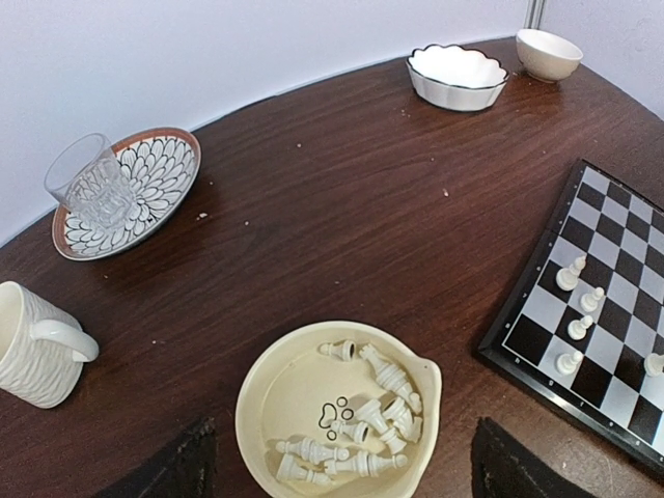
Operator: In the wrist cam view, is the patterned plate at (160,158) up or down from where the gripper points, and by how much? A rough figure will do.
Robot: Up 42mm
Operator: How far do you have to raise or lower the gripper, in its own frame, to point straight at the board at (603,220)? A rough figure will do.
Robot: Up 5mm
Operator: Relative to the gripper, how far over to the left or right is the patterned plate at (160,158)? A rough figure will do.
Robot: Left 236mm
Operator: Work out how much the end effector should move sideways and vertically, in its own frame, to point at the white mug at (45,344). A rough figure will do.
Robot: Left 250mm, down 67mm
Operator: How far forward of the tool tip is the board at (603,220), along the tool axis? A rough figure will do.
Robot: 214mm
